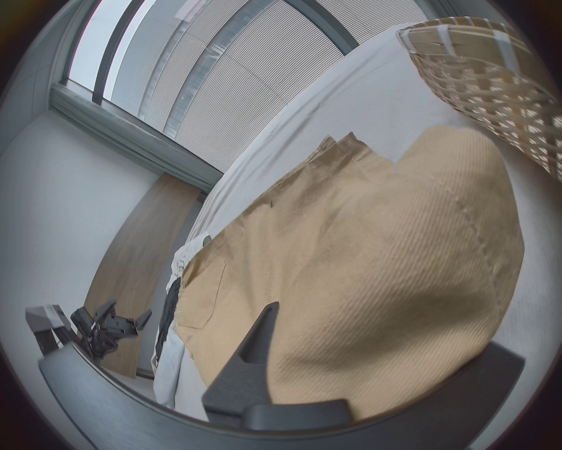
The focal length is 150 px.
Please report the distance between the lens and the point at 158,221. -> 0.927 meters.
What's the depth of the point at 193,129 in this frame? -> 0.981 meters.
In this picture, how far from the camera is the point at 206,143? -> 1.081 meters.
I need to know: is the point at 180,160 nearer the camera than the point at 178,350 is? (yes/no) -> No.
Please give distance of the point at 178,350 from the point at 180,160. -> 1.277 meters.
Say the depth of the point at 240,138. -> 1.060 meters.
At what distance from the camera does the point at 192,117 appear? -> 0.935 meters.
